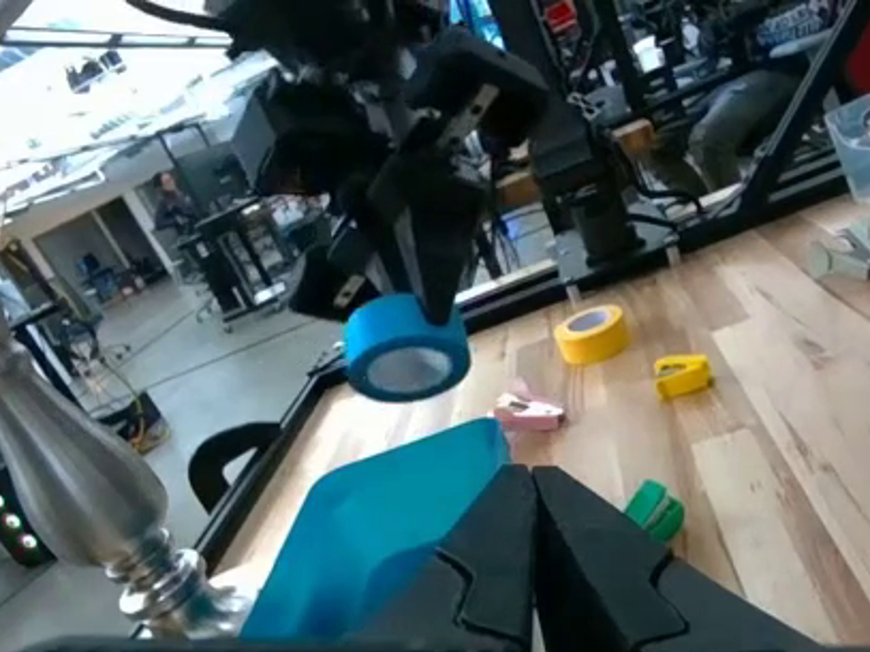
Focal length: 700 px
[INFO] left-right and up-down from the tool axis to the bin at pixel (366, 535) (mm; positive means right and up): [-83, -193]
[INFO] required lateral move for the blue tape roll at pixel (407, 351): left
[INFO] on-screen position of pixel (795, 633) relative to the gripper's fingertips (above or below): below
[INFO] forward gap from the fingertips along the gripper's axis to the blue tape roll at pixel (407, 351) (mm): 221
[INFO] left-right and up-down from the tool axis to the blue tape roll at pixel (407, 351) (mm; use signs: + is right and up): [-43, -40]
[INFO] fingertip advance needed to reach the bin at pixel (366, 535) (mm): 306
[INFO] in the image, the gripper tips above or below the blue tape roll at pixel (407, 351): below
